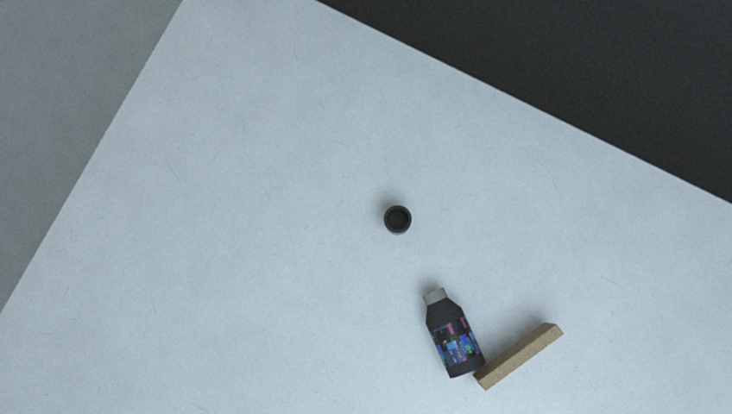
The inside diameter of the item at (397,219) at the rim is 2.8 cm.
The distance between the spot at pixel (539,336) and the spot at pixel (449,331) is 10.8 cm.
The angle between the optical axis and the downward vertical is 8°.
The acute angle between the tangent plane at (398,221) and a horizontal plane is 0°.
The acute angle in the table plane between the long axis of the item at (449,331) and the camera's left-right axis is 66°.
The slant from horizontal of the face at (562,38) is 90°.
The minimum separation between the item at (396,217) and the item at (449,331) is 8.4 cm.
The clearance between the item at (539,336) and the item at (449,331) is 0.6 cm.
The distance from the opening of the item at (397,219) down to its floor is 3.5 cm.
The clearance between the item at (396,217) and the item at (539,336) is 19.9 cm.
